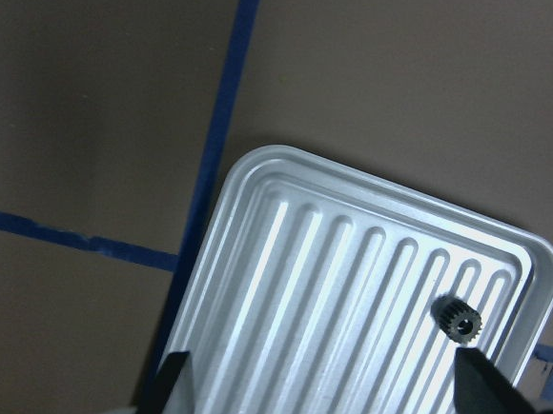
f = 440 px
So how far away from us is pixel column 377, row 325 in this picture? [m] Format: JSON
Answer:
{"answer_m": 0.255}
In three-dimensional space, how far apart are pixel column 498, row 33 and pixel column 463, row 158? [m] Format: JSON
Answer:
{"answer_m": 0.069}
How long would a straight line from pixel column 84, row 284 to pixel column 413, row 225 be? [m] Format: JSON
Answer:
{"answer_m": 0.185}
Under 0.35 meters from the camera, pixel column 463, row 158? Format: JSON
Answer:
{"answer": true}
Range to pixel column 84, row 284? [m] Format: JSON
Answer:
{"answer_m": 0.245}
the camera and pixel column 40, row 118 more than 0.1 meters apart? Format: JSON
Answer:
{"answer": true}
